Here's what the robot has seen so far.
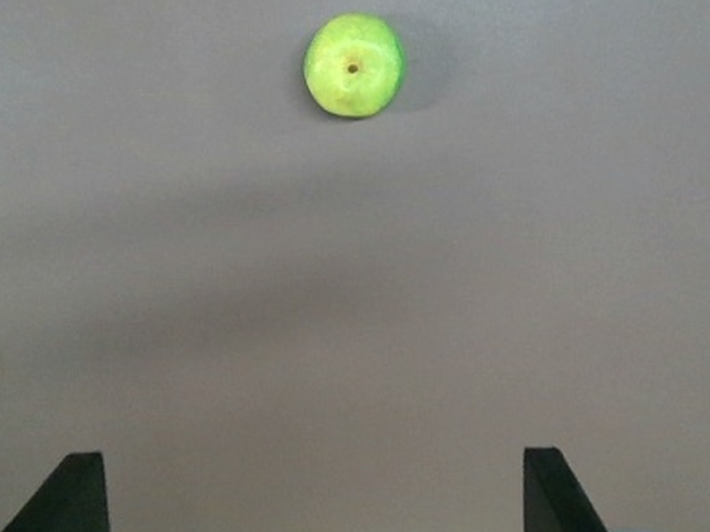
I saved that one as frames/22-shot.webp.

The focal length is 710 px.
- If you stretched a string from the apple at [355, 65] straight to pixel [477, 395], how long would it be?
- About 32.3 cm.
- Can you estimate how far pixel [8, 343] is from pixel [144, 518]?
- About 21.6 cm.
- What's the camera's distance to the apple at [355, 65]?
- About 53.2 cm.
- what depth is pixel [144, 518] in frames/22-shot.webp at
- About 72.2 cm.
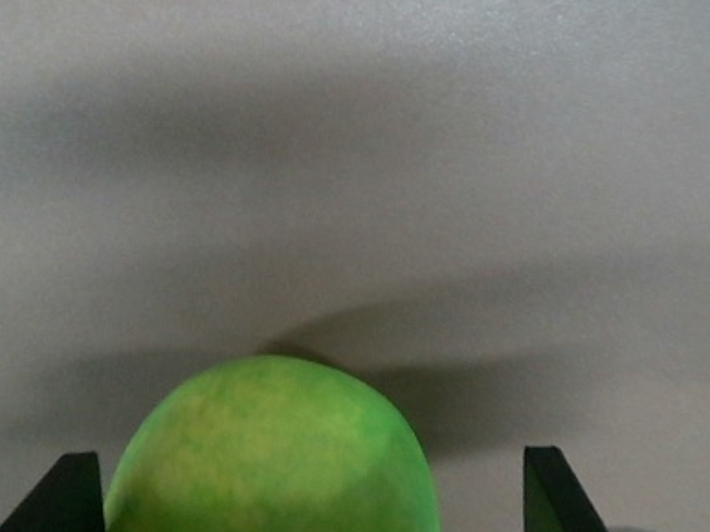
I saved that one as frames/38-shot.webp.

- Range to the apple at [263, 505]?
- About 15.0 cm.
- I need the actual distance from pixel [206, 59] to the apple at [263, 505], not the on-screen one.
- About 10.3 cm.
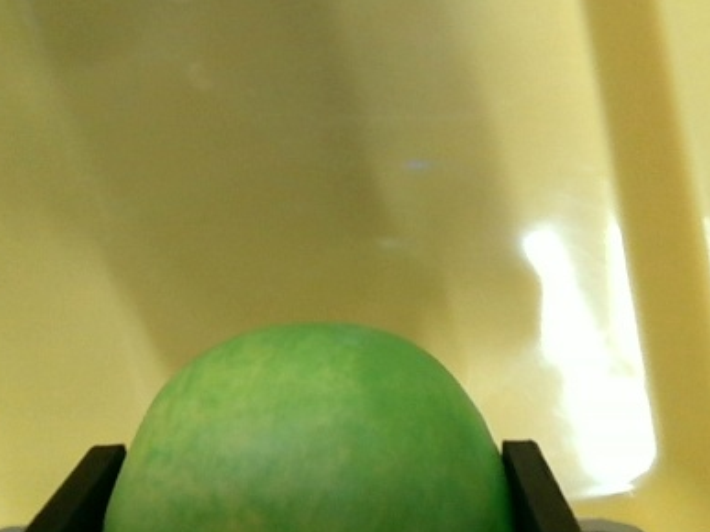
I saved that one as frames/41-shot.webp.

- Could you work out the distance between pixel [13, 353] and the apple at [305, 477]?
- About 13.8 cm.
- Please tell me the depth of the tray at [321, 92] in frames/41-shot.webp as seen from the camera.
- About 19.3 cm.
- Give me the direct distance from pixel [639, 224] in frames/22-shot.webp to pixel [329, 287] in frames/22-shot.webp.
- About 27.7 cm.
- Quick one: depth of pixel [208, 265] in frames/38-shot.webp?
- About 18.8 cm.
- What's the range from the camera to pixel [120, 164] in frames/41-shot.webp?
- About 20.3 cm.
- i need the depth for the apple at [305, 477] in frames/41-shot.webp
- About 12.0 cm.
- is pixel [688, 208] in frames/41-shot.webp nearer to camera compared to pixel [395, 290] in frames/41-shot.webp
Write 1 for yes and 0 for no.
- 1
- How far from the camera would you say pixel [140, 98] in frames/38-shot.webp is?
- About 17.5 cm.
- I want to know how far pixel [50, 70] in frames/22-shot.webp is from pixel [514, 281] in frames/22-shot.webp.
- About 44.3 cm.
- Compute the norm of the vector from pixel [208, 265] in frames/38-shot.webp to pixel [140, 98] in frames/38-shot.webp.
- About 4.6 cm.
